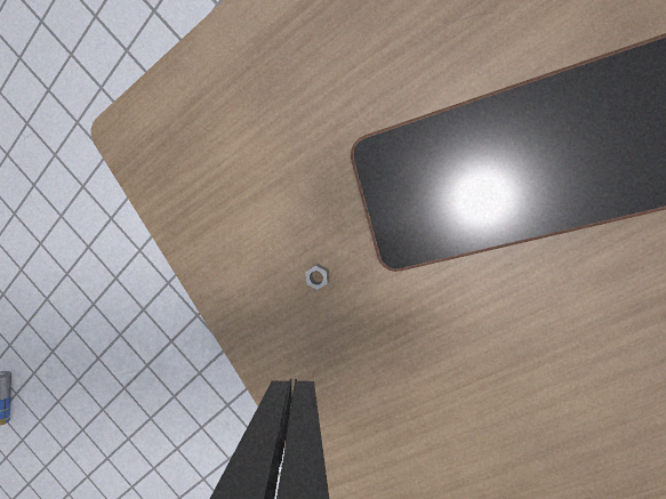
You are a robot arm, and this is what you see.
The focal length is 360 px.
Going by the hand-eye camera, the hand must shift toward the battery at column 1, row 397 down.
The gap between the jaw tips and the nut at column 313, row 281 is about 10 cm.
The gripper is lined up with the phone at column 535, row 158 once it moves 11 cm to the right and 8 cm up.
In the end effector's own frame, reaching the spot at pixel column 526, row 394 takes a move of 12 cm to the right, 5 cm down and 7 cm forward.
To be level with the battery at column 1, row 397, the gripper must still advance 15 cm.
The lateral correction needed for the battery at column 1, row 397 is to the left.
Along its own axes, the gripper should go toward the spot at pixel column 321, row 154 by 1 cm to the right and 9 cm up.
